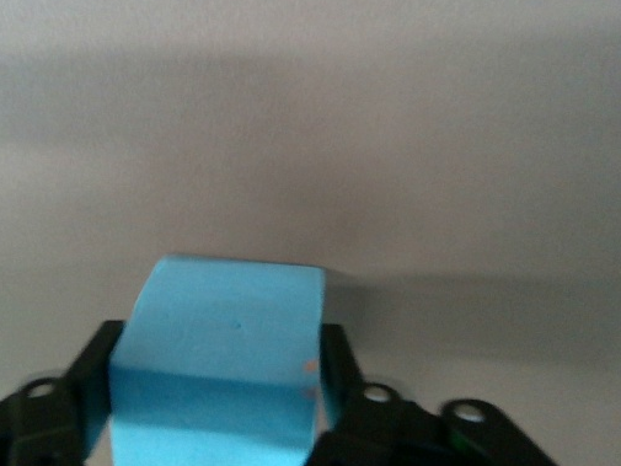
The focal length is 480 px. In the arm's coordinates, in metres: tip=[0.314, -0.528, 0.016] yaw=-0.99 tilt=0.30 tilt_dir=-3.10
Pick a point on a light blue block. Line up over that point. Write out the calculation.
Light blue block: at (214, 370)
Where the gripper would land: (222, 358)
Offset right in the picture: about 0.006 m
Offset up in the picture: about 0.025 m, ignoring height (the point only appears below the landing spot because of the viewpoint)
Picture right, in the arm's axes = (cos(yaw), sin(yaw)) = (cos(-0.99), sin(-0.99)) = (0.549, -0.836)
Picture up, in the arm's axes = (-sin(yaw), cos(yaw)) = (0.836, 0.549)
Move = offset right * picture right + offset up * picture up = 0.006 * (0.549, -0.836) + 0.025 * (0.836, 0.549) = (0.024, 0.009) m
New position = tip + move = (0.314, -0.528) + (0.024, 0.009) = (0.338, -0.519) m
Distance to move = sqrt(0.024^2 + 0.009^2) = 0.026 m
Lined up to begin with (within 0.02 m)? 0.026 >= 0.02, so no
